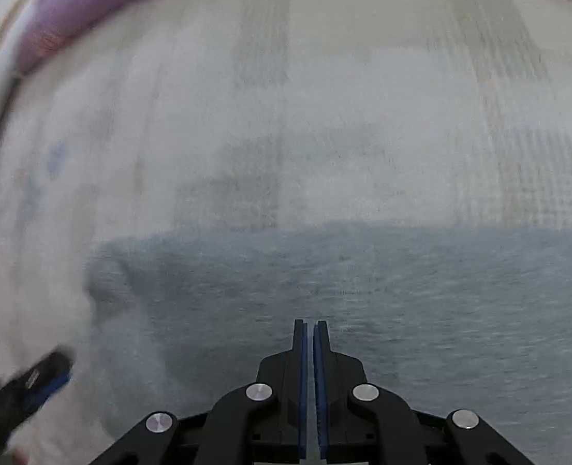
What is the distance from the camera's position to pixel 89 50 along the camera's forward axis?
15.67 inches

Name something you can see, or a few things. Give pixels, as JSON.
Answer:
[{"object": "bed", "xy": [223, 26]}]

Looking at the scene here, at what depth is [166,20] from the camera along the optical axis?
1.114 ft

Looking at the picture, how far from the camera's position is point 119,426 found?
9.60 inches

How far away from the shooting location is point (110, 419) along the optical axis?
0.250 metres

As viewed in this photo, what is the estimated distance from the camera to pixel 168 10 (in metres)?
0.339
